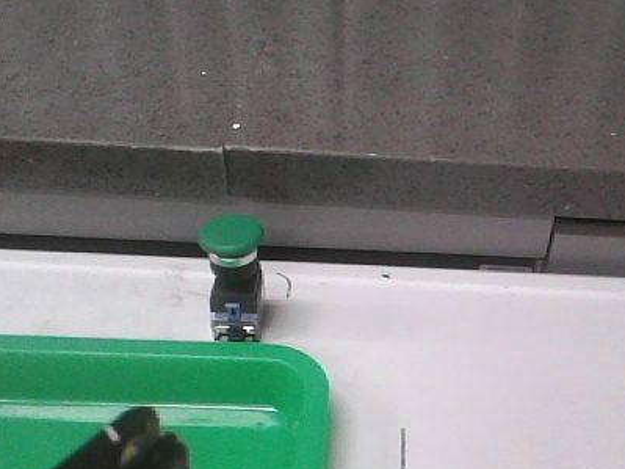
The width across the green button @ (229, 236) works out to 3.6 centimetres.
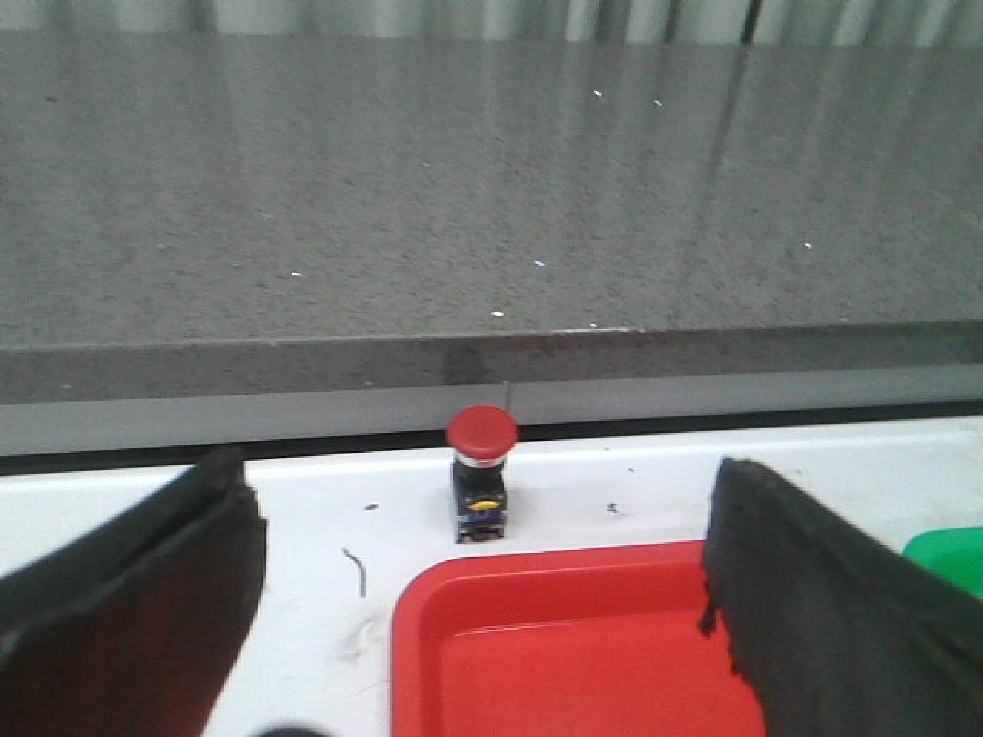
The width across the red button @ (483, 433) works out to 3.8 centimetres.
